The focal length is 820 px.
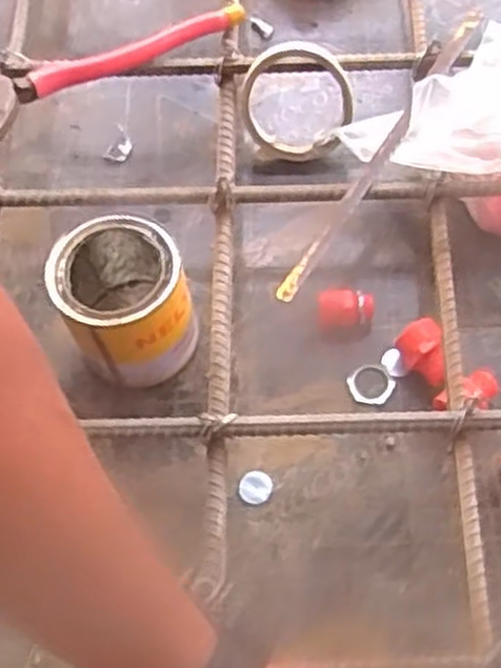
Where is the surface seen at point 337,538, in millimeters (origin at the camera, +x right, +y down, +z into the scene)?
(58, 134, 541)

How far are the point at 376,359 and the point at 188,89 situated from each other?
298 mm

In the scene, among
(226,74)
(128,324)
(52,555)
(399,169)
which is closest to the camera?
(52,555)

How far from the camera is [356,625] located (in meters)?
0.520

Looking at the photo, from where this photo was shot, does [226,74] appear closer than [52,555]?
No

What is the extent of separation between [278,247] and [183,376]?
0.134 meters

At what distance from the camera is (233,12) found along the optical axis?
2.180 feet

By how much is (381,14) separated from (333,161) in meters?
0.178

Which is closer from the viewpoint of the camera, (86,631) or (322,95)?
(86,631)

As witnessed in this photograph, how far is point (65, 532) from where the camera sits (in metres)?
0.306

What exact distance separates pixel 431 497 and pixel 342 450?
67mm

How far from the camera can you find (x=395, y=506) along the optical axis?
1.784ft

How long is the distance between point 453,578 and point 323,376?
0.166m

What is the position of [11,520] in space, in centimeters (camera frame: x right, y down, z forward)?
(-8.4, 6.6, 30.1)

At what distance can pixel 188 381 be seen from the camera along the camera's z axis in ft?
1.950

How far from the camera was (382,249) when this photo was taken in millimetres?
658

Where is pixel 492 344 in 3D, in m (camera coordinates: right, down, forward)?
(0.178, 0.008, 0.593)

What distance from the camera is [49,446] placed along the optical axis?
0.966 feet

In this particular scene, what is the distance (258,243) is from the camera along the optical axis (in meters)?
0.648

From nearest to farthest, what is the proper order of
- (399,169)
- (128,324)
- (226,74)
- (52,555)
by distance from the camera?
(52,555), (128,324), (399,169), (226,74)

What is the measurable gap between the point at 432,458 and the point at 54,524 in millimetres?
319

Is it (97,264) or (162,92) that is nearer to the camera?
(97,264)

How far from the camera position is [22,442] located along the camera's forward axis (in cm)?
28.8
